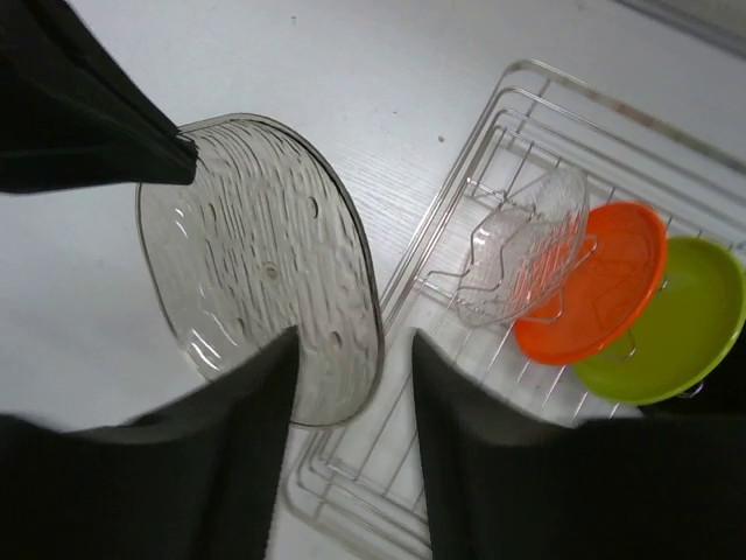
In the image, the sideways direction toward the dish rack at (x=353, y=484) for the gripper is left.
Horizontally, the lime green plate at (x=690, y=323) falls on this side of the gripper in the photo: right
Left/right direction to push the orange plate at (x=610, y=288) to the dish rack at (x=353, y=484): left.
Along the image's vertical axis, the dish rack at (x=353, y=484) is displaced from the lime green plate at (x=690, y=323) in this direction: down.
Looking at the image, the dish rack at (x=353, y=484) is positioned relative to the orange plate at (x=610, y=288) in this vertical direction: down.
